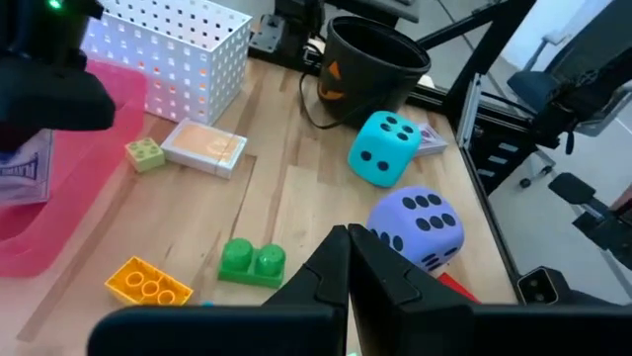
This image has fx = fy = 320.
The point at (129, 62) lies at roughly 0.40 meters from the camera.
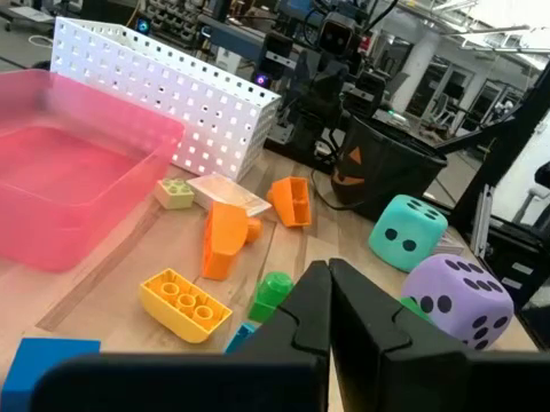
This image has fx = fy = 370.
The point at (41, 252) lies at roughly 0.27 meters from the camera.
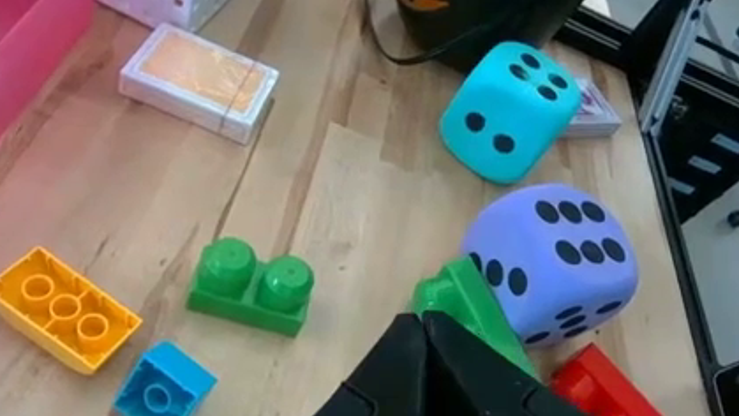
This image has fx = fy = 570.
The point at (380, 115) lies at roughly 0.47 meters from the camera.
